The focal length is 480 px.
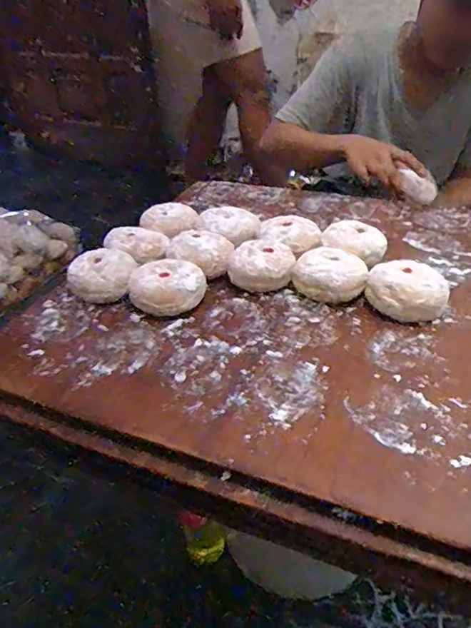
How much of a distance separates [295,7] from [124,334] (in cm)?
180.5

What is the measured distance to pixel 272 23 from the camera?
5.953 feet

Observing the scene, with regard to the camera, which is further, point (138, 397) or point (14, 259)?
point (14, 259)

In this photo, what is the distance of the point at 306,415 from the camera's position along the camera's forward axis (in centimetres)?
41.9

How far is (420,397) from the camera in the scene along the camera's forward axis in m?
0.428

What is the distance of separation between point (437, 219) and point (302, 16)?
59.90 inches

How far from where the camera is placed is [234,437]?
0.402 m

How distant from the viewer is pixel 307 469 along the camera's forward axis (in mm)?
376

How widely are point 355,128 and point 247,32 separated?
579mm

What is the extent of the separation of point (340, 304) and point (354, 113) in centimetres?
70.5

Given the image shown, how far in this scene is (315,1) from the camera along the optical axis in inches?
72.72

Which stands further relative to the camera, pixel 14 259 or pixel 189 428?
pixel 14 259

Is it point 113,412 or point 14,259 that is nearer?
point 113,412

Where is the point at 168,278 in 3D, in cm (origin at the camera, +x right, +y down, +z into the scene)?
(-7.6, -4.0, 54.0)

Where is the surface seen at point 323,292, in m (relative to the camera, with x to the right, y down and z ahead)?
(0.098, -0.024, 0.534)

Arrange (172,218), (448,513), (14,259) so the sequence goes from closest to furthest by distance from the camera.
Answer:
(448,513) < (172,218) < (14,259)

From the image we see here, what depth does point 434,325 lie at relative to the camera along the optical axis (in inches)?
20.18

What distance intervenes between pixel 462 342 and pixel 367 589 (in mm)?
496

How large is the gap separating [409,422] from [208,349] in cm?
20.3

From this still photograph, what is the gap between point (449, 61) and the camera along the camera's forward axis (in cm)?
94.8

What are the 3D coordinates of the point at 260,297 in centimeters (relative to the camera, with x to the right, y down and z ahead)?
(2.9, -2.0, 56.6)

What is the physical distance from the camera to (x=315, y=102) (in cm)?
108.2

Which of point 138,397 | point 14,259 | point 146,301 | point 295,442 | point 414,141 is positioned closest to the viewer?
point 295,442
